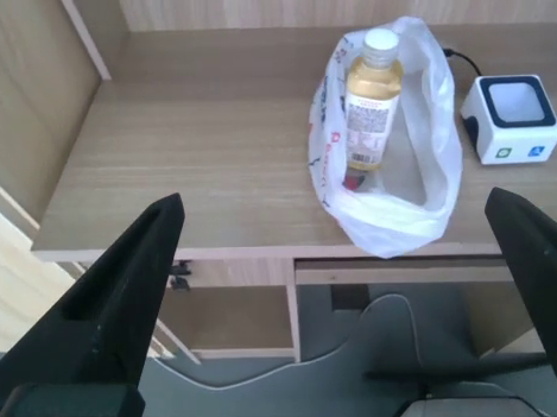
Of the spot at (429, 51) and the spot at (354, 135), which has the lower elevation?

spot at (354, 135)

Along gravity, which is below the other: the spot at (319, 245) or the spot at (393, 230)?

spot at (319, 245)

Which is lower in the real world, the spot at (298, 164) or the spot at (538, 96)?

spot at (298, 164)

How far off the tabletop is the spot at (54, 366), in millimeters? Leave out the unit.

341

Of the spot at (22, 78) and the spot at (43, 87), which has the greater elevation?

spot at (22, 78)

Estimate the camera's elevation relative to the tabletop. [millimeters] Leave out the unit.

415

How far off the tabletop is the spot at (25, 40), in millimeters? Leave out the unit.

129

